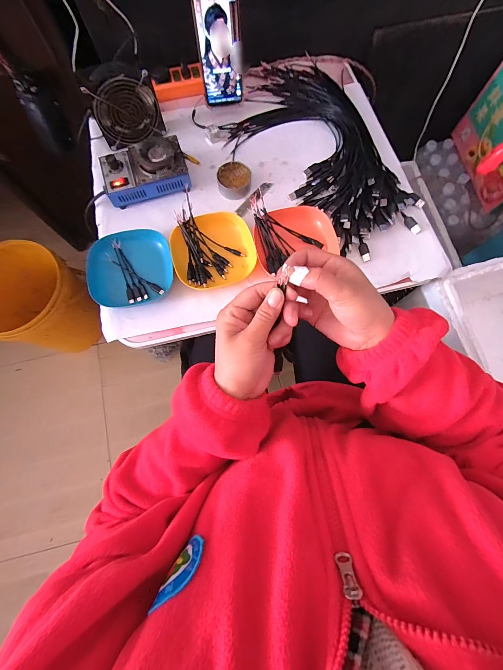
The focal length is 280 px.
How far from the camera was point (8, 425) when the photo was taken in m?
0.976

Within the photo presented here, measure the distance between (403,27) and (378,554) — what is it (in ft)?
3.329

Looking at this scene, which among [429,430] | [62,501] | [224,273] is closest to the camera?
[429,430]

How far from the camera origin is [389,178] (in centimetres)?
52.5

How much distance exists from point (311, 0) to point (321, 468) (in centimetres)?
95.4

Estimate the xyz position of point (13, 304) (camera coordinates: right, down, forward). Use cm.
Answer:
(-76.3, -9.7, 89.4)

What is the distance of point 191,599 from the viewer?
0.177 metres

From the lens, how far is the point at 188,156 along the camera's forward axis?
0.560 meters

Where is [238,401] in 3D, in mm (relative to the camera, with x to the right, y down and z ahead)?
(-13, 66, 277)

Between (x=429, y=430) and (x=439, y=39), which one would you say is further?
(x=439, y=39)

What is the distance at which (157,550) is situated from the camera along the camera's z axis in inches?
8.30

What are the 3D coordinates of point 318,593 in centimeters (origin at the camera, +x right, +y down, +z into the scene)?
(4.0, 15.5, 16.7)

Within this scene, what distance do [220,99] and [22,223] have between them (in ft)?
4.219

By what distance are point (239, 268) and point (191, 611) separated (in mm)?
432

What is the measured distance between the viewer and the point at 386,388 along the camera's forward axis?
0.270 meters

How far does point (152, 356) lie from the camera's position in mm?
947

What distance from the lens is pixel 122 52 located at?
1.748ft

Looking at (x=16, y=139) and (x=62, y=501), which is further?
(x=62, y=501)

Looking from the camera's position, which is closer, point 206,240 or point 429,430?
point 429,430

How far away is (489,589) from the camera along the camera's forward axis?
15.2cm

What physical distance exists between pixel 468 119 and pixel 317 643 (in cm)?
125.7

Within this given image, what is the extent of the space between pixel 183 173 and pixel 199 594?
1.882ft

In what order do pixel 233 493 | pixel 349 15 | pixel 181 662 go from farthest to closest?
1. pixel 349 15
2. pixel 233 493
3. pixel 181 662
